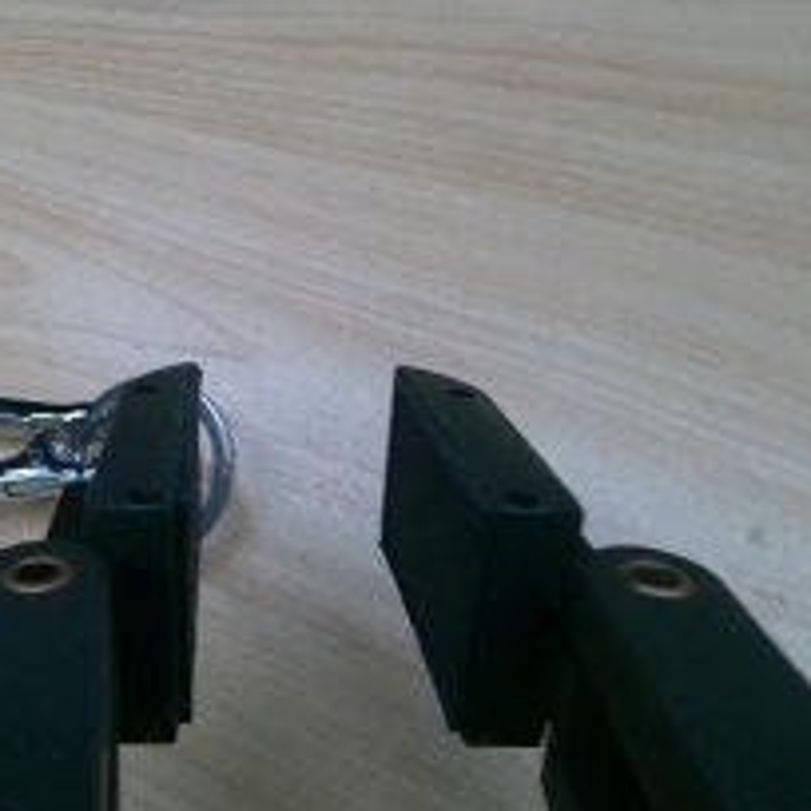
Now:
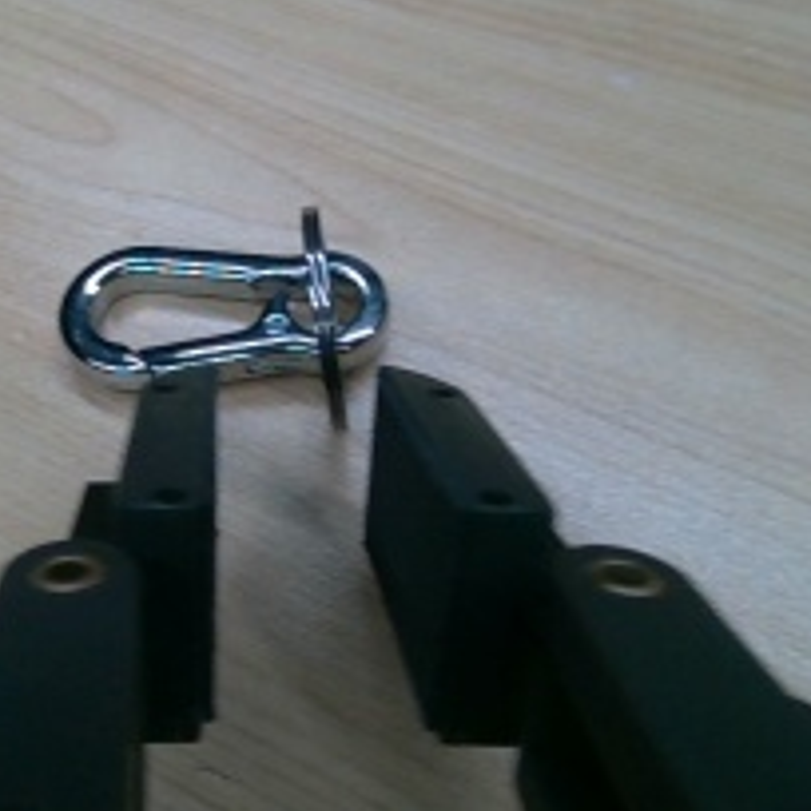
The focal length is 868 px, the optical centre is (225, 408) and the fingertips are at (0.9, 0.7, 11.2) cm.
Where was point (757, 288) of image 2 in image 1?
[582, 376]
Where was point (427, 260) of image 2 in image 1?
[298, 368]
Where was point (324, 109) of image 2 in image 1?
[209, 241]
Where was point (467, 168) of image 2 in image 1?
[332, 286]
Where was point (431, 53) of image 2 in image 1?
[302, 186]
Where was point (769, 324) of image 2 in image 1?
[593, 407]
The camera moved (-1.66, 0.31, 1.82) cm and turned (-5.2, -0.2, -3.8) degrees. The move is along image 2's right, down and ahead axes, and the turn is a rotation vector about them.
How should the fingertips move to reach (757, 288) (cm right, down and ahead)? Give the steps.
Same point in image 1: (582, 376)
Lens distortion: small
Without the rotation = (582, 376) rotated by (5.2, 0.2, 3.8) degrees = (592, 321)
Shift in x = 592 - 757 = -165 px
Pixels from centre = 592 - 225 = 367 px
Depth = (focal length × move right - pixels from centre × move ahead) / shift = (868 × (-1.66) - 367 × 1.82) / (-165) = (-1440.88 - 667.94) / (-165) = -2108.82 / (-165) = 12.8 cm
Right of the camera = (x - centre x) × depth / focal length = (757 - 225) × 12.8 / 868 = 7.8 cm
Down from the camera = (y - centre y) × depth / focal length = (288 - 408) × 12.8 / 868 = -1.8 cm
Offset = (right, down, depth) - fingertips = (7.8, -1.8, 12.8) - (0.9, 0.7, 11.2) = (6.9, -2.5, 1.6) cm
Between the fingers? no
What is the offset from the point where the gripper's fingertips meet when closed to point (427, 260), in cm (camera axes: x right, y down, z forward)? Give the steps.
Same point in image 1: (298, 368)
Lens distortion: small
Without the rotation = (298, 368) rotated by (5.2, 0.2, 3.8) degrees = (307, 294)
Shift in x = 307 - 427 = -120 px
Pixels from centre = 307 - 225 = 82 px
Depth = (focal length × move right - pixels from centre × move ahead) / shift = (868 × (-1.66) - 82 × 1.82) / (-120) = (-1440.88 - 149.24) / (-120) = -1590.12 / (-120) = 13.3 cm
Right of the camera = (x - centre x) × depth / focal length = (427 - 225) × 13.3 / 868 = 3.1 cm
Down from the camera = (y - centre y) × depth / focal length = (260 - 408) × 13.3 / 868 = -2.3 cm
Offset = (right, down, depth) - fingertips = (3.1, -2.3, 13.3) - (0.9, 0.7, 11.2) = (2.2, -3.0, 2.1) cm
Between the fingers? no
